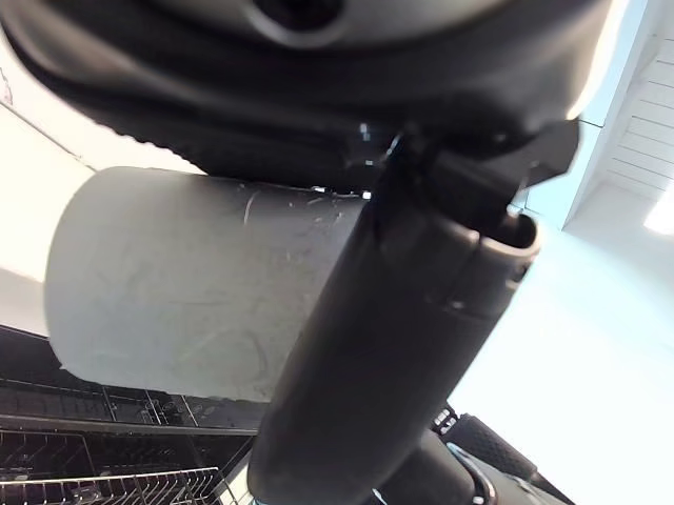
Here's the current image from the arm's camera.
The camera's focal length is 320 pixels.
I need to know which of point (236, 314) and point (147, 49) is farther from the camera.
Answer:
Point (236, 314).
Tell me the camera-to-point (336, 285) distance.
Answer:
62 millimeters.
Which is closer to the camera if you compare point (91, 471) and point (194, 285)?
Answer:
Point (194, 285).
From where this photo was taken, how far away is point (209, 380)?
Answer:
82 millimeters.
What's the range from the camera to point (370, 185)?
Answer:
70 millimeters.
